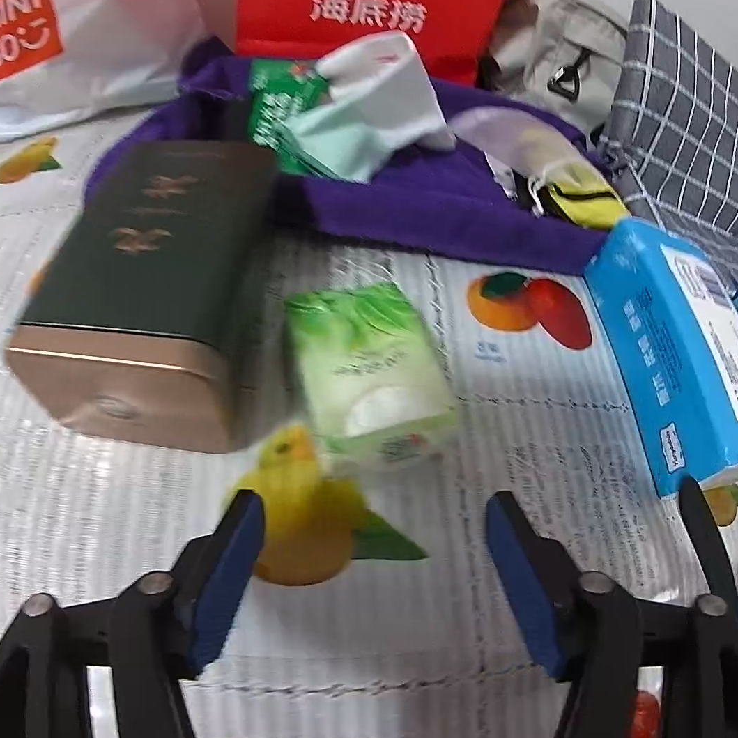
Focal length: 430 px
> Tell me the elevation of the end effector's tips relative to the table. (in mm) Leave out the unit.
30
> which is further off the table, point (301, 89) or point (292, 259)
point (301, 89)
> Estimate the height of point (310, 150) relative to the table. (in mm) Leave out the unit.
32
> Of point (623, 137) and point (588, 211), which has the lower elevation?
point (588, 211)
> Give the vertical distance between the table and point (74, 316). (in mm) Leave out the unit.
62
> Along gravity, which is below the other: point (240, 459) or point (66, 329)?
point (240, 459)
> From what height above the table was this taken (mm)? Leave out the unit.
159
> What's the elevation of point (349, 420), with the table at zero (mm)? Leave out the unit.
21
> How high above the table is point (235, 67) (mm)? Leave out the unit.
31
